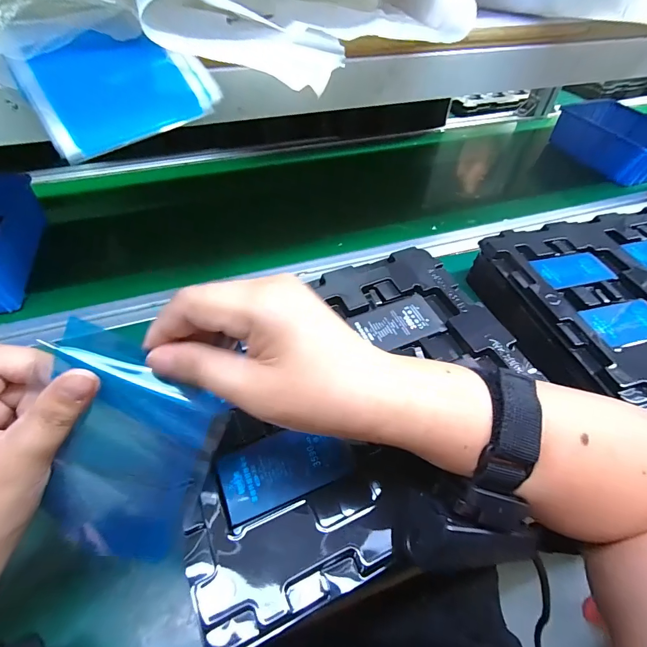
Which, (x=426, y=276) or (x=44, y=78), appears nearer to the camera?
(x=44, y=78)

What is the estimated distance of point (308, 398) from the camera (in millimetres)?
160

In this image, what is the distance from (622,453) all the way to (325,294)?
0.226 metres

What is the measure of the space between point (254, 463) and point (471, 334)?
0.200m

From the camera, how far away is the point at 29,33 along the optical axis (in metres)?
0.243

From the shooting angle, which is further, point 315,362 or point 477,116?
point 477,116

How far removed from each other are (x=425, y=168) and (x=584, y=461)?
0.722 m

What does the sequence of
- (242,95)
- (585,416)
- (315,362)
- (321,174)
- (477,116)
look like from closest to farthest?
(315,362) → (585,416) → (242,95) → (321,174) → (477,116)

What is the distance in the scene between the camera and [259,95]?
1.046 ft

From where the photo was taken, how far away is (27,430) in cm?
16.9

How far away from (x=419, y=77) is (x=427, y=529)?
396mm

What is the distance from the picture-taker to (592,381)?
1.016 ft

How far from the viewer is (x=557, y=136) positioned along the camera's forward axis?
0.696m

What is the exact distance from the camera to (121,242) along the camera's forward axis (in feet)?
1.897

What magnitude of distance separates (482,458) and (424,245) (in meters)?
0.380

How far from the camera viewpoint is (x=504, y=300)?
1.317ft

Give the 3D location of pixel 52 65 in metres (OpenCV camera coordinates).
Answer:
(-0.189, -0.180, 0.254)

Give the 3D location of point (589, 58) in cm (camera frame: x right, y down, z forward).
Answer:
(31.3, -31.2, 42.9)

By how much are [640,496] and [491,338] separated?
0.477 ft

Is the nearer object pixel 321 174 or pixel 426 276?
pixel 426 276

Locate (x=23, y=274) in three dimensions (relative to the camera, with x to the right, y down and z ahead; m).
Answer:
(-0.344, -0.057, 0.418)

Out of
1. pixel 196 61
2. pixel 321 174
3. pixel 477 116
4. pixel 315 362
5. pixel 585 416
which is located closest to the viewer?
pixel 315 362

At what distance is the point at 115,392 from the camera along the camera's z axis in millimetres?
187
